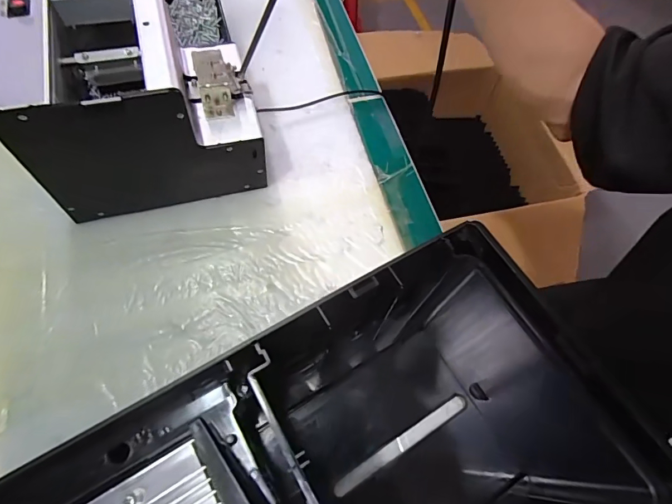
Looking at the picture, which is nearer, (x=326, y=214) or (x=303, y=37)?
(x=326, y=214)

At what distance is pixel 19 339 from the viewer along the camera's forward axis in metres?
0.337

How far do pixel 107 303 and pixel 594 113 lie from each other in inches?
16.36

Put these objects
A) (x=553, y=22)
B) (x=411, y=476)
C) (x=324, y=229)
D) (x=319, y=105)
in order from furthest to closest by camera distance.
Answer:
(x=319, y=105) > (x=324, y=229) > (x=411, y=476) > (x=553, y=22)

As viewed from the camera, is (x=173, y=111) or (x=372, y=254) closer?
(x=173, y=111)

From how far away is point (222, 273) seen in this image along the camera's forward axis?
1.234 feet

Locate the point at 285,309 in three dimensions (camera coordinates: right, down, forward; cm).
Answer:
(-4.5, 5.0, 36.5)

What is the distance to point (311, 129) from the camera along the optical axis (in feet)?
1.505

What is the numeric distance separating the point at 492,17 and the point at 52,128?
1.009 feet

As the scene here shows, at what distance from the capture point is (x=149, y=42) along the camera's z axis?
31.2cm

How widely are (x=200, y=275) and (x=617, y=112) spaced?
13.61 inches

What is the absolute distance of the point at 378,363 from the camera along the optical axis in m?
0.343

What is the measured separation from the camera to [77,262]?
0.367m

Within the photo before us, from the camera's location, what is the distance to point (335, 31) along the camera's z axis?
1.760 ft

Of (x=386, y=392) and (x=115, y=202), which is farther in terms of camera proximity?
(x=115, y=202)

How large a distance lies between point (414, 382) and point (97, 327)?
0.267 metres

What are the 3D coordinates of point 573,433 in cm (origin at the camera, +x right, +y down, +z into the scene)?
(17.8, 13.6, 31.5)

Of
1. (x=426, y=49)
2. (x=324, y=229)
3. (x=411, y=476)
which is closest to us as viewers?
(x=411, y=476)

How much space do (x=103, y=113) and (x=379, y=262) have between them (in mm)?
252

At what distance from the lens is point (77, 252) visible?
0.371 meters

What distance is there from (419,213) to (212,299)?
223 millimetres

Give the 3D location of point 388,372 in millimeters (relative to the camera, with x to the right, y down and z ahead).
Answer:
(43, 99, 342)

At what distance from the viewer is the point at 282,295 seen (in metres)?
0.372
